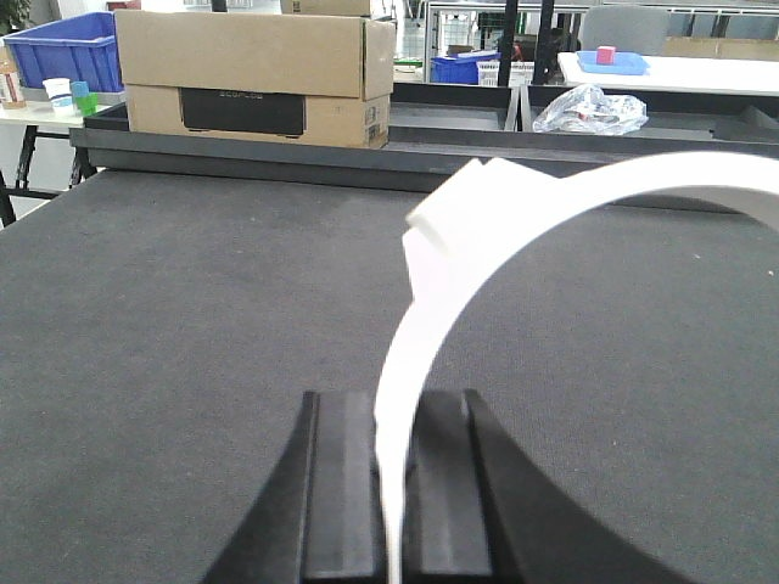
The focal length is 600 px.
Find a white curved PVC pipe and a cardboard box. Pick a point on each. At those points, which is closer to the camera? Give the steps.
White curved PVC pipe: pixel (511, 213), depth ≈ 11.4 cm
Cardboard box: pixel (257, 73), depth ≈ 110.5 cm
Depths: 11.4 < 110.5
Closer: white curved PVC pipe
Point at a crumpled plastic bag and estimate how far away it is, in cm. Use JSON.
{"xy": [590, 110], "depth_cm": 181.8}
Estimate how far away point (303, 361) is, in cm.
67.5
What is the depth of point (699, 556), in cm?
45.9
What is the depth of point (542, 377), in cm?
65.1
